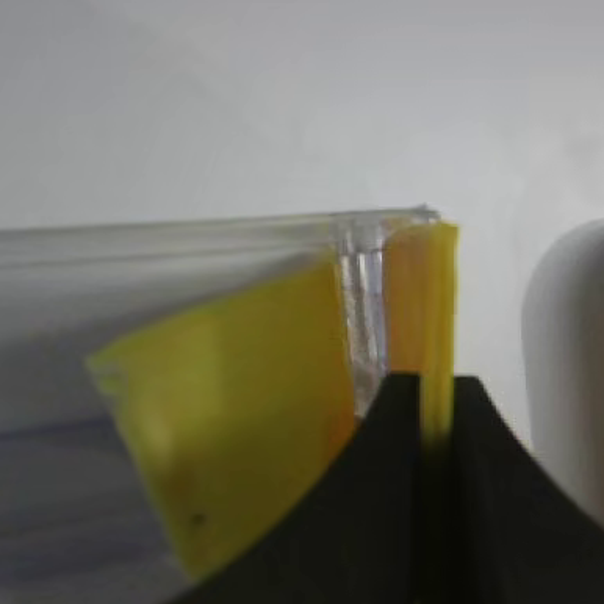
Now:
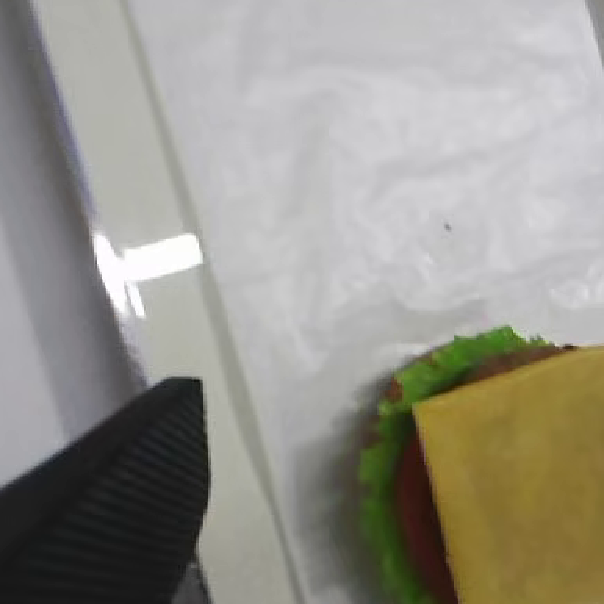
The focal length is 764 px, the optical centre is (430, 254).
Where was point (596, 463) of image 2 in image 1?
out of view
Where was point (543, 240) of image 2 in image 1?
out of view
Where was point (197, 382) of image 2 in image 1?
on the gripper
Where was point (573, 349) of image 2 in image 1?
out of view
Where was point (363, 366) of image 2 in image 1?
out of view
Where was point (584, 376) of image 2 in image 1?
out of view
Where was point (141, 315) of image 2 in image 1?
out of view
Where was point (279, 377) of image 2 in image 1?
out of view
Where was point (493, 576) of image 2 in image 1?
out of view
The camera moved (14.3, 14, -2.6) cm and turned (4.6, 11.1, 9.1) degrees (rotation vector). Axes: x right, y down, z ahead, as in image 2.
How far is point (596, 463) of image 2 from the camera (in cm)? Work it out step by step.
In image 1: out of view, so can't triangulate
Depth ≈ 26.2 cm
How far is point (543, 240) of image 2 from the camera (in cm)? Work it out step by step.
In image 1: out of view, so can't triangulate
Depth ≈ 32.4 cm
